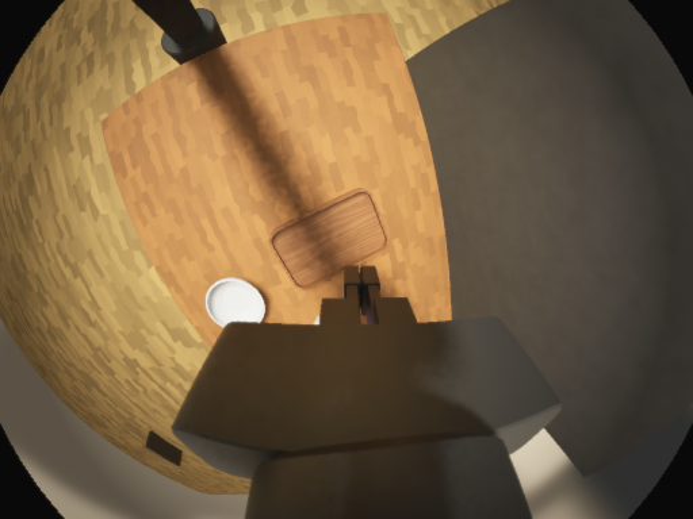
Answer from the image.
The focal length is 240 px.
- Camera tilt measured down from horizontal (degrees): 64 degrees
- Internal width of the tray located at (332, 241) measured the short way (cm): 10.3 centimetres
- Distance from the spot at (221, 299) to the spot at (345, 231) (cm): 23.6 centimetres
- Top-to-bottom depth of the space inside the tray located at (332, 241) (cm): 1.1 centimetres
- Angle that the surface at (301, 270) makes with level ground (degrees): 1 degree
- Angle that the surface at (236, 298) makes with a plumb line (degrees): 90 degrees
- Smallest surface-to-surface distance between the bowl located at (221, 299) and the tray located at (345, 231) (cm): 5.2 centimetres
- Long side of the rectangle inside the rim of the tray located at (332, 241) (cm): 16.2 centimetres
